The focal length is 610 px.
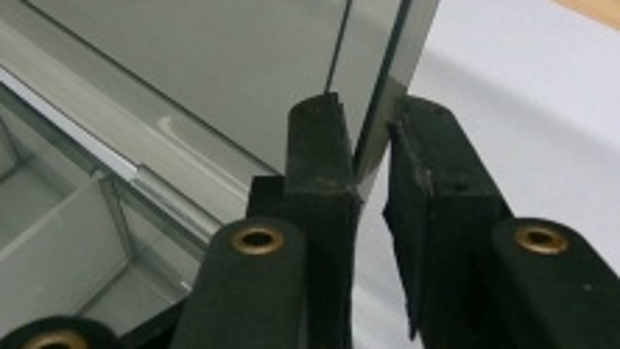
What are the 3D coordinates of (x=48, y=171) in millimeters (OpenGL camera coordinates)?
(-73, 1, -171)

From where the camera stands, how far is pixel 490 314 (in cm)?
7.3

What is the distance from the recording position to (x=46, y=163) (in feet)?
0.550

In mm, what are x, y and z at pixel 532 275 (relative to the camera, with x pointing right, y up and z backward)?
(23, -10, -65)

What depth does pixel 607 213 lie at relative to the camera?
0.597 feet

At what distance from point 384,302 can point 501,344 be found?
93 mm

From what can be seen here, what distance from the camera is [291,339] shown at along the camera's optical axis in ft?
0.189

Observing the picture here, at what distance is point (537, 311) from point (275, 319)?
0.025 m

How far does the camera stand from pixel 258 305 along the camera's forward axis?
0.061m

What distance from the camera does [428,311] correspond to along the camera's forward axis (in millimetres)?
79

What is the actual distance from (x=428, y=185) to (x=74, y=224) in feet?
0.274

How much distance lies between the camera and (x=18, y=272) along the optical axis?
124 mm

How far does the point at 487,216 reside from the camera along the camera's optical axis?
75mm

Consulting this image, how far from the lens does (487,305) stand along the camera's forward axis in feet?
0.241

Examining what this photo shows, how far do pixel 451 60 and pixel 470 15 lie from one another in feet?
0.090

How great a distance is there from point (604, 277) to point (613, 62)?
0.593 feet

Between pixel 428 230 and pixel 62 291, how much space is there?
9.8 centimetres

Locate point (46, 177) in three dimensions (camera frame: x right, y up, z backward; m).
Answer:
(-0.075, 0.000, -0.175)
